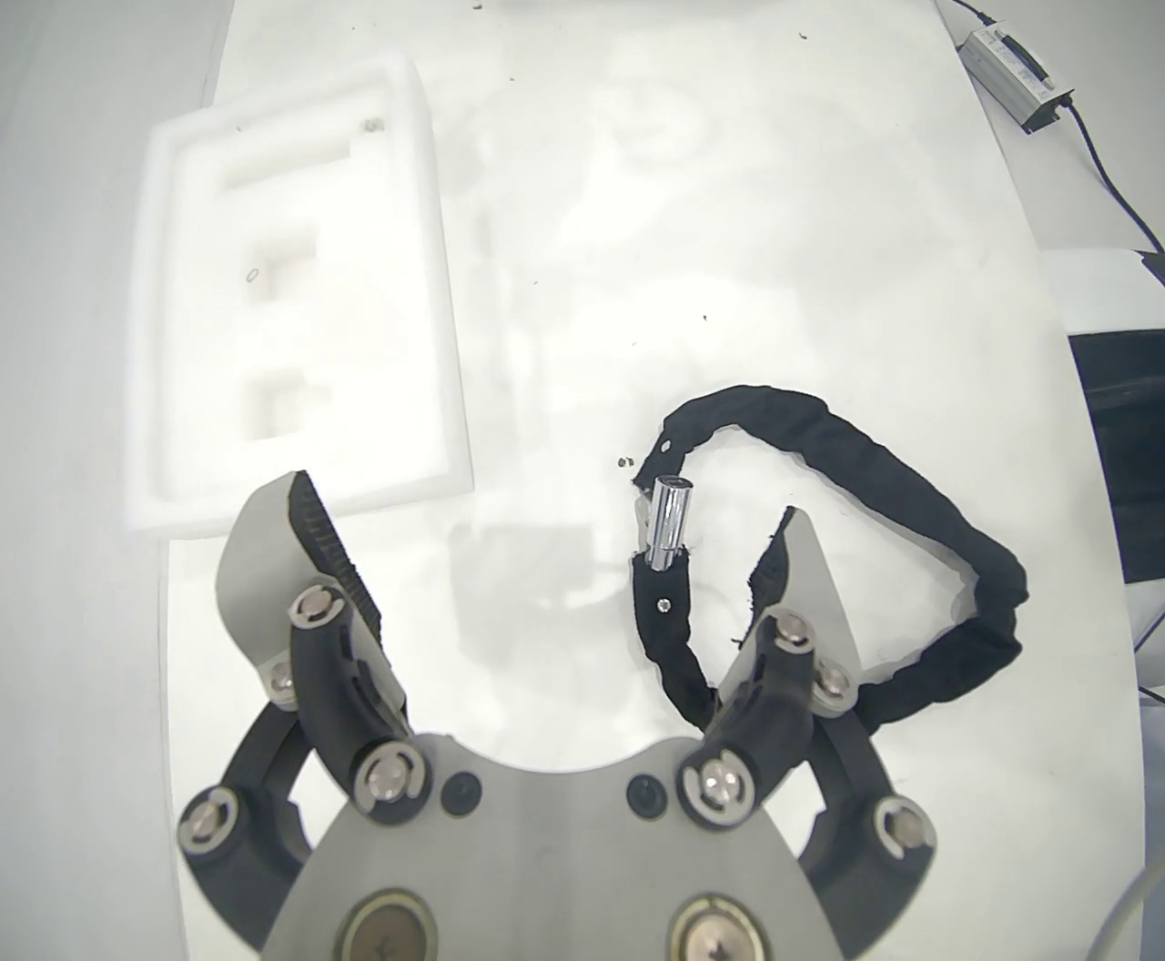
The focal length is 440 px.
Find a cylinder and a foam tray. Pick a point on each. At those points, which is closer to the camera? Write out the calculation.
Cylinder: at (669, 523), depth ≈ 21.7 cm
Foam tray: at (292, 300), depth ≈ 26.4 cm
Comparison: 21.7 < 26.4
Closer to the camera: cylinder
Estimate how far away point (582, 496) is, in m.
0.26
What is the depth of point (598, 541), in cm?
25.7
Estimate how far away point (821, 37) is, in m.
0.29
